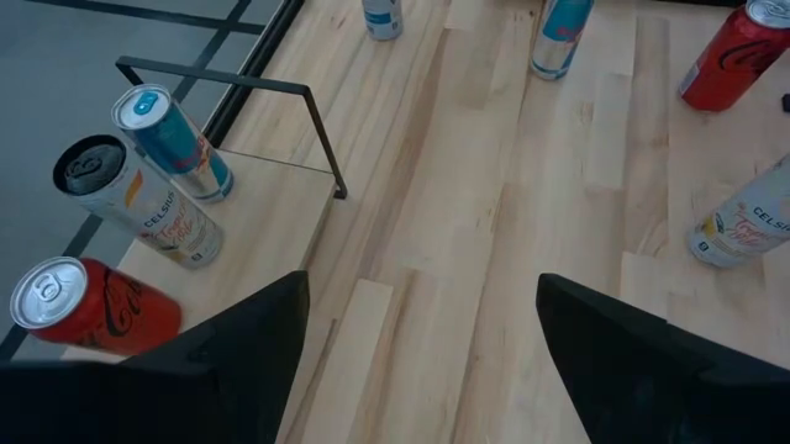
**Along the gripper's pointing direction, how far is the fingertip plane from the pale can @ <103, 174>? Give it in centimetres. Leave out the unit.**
19.1

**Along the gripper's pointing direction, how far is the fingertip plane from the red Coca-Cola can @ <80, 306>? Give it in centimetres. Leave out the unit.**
15.1

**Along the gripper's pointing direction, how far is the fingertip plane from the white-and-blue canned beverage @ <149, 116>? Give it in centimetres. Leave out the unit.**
25.9

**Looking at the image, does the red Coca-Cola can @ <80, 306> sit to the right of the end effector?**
no

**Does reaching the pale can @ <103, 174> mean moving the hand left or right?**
left

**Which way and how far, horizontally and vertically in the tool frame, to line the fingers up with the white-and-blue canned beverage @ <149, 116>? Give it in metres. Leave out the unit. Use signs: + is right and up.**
[-0.227, 0.027]

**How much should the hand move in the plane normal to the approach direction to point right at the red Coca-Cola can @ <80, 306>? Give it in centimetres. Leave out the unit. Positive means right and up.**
[-23.9, -9.7]

